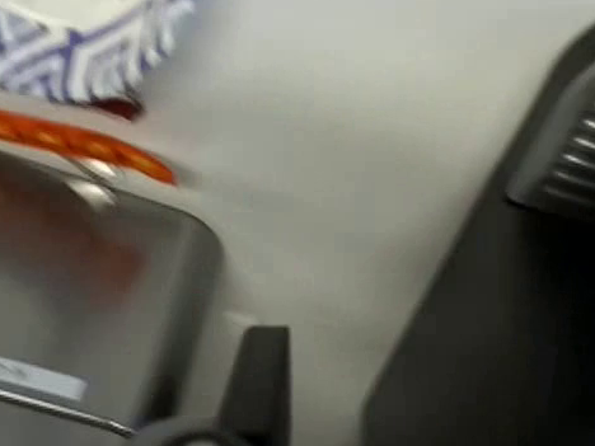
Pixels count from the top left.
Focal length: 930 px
How far is the surface at column 74, row 375 from where the picture was taken? No need to be exact.
45 centimeters
When you look at this picture and think about how far things are from the camera, which would you say is nearer, the surface at column 137, row 179 or the surface at column 140, row 371?
the surface at column 140, row 371
Depth of the surface at column 571, row 211 from the viewer? No need to be exact.
48 centimeters
